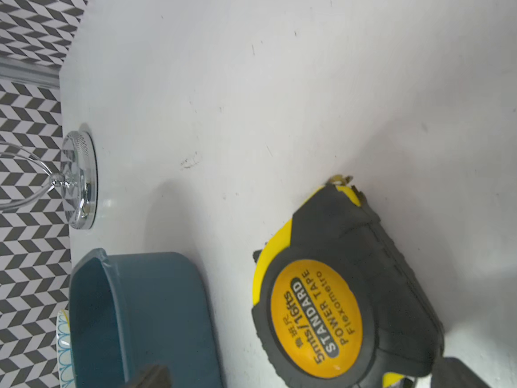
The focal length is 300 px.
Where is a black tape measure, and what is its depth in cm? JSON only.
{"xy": [350, 330], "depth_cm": 10.2}
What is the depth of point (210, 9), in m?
0.215
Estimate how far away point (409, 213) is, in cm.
12.1
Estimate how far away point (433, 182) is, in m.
0.114
